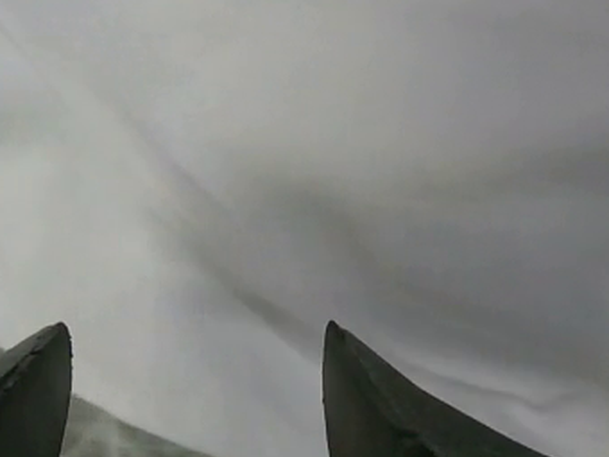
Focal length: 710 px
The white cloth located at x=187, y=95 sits 6.1 cm from the gripper's fingertips.
